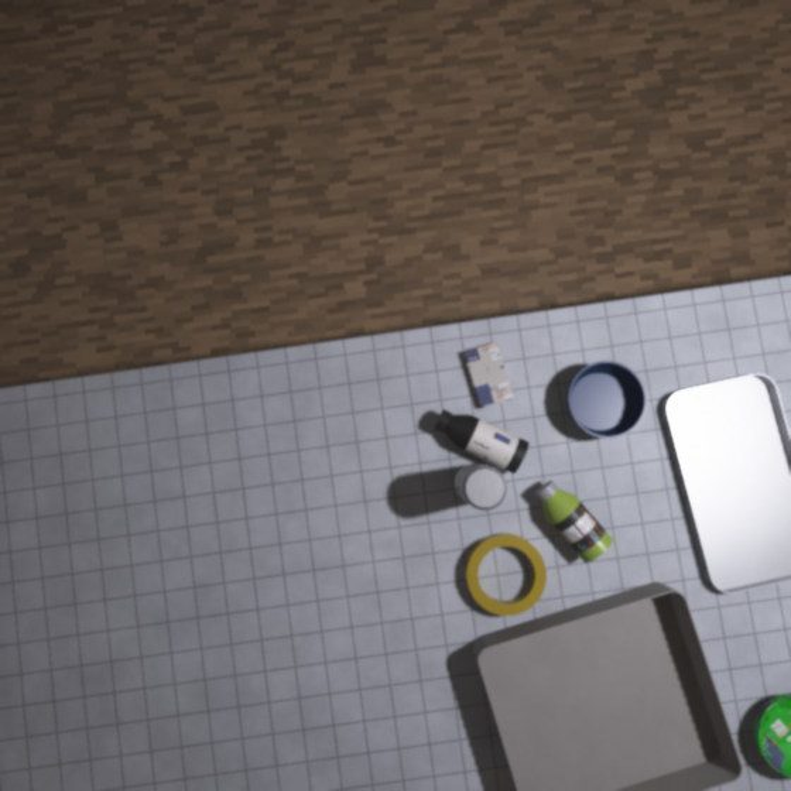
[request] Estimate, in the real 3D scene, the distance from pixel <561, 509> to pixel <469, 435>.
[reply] 15.2 centimetres
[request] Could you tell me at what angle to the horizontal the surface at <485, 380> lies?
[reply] 0 deg
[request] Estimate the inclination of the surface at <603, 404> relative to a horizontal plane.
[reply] 0 deg
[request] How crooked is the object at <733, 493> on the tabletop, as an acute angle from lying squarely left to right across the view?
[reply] 77 deg
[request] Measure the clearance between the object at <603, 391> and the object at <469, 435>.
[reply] 6.6 centimetres
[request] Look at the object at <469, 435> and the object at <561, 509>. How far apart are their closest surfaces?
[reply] 3.9 centimetres
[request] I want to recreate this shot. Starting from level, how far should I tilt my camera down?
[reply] 85 deg
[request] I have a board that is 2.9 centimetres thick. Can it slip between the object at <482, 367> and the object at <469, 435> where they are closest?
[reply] no
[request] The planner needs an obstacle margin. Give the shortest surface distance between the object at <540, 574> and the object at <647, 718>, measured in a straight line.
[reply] 1.8 centimetres
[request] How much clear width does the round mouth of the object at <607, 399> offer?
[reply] 9.8 centimetres
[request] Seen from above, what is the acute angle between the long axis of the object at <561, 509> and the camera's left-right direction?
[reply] 49 deg
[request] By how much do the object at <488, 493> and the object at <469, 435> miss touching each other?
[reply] 0.8 centimetres
